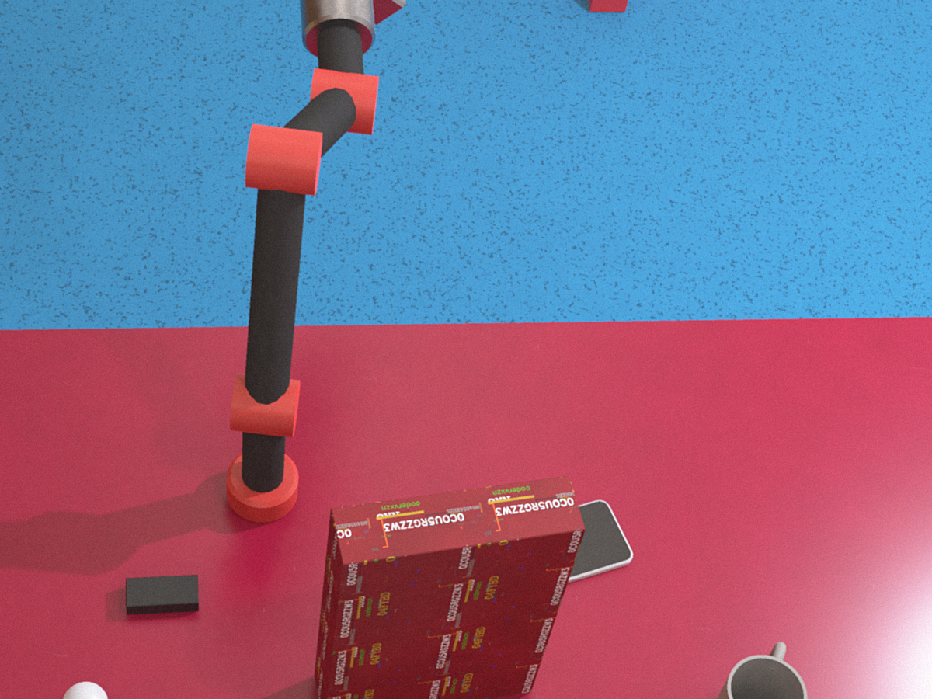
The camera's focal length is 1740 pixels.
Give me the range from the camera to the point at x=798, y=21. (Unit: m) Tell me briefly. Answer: It's roughly 3.16 meters from the lens.
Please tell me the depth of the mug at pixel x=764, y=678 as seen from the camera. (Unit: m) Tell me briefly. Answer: 1.58 meters from the camera.
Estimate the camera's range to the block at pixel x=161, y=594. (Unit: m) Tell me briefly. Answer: The camera is 1.61 meters from the block at pixel x=161, y=594.
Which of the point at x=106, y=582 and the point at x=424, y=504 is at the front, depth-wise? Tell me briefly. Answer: It looks like the point at x=424, y=504 is nearer.
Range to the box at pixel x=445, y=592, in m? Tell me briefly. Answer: Roughly 1.41 meters from the viewpoint.
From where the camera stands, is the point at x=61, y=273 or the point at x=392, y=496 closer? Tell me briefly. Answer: The point at x=392, y=496 is closer to the camera.
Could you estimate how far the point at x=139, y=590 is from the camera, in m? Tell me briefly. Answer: Its depth is about 1.61 meters.
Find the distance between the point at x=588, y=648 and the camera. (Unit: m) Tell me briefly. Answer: Approximately 1.65 meters.
